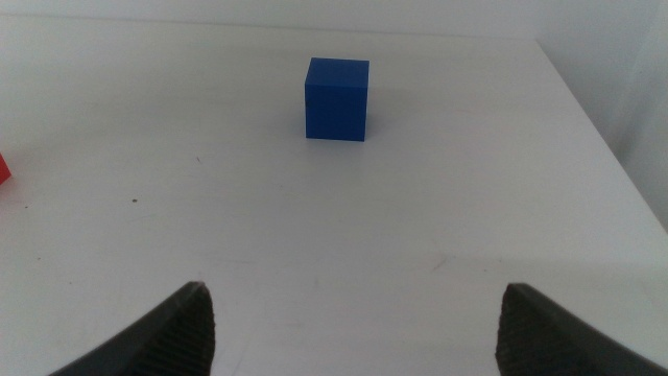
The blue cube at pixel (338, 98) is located 28.5 centimetres from the end effector's fingertips.
